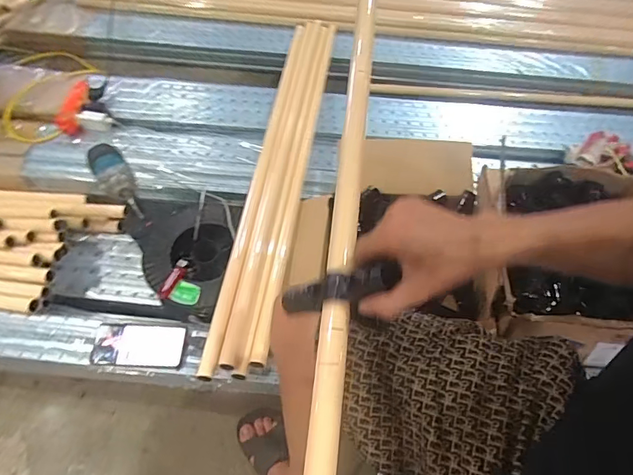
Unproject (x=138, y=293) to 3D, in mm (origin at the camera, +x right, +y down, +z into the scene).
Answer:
(-379, 120, 987)

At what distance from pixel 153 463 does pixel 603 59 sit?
175.4 cm

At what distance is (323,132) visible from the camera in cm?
121.7

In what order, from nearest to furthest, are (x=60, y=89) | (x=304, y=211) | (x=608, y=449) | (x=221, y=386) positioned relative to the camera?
(x=608, y=449)
(x=221, y=386)
(x=304, y=211)
(x=60, y=89)

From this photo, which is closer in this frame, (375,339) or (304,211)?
(375,339)

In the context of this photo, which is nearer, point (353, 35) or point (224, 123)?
point (224, 123)

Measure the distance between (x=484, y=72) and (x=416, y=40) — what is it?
9.73 inches

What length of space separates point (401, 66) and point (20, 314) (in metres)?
1.216

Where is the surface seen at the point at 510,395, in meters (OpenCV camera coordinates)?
(0.206, 0.166, 0.458)

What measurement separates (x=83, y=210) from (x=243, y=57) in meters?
0.706

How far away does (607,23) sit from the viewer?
1.531 m

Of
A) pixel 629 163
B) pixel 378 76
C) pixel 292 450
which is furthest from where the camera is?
pixel 378 76

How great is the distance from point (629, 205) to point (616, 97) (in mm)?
1286

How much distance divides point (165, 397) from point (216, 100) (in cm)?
79.3

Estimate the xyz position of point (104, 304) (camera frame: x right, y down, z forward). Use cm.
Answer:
(-44.1, 14.0, 97.0)

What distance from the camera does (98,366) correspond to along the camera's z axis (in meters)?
0.830

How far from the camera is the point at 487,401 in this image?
18.11 inches

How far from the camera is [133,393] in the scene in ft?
3.109

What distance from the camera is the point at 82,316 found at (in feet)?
2.963

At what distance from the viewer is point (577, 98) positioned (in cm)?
139.7

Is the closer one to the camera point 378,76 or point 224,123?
point 224,123

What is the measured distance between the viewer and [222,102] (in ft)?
4.193

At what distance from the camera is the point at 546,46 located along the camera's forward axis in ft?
4.742
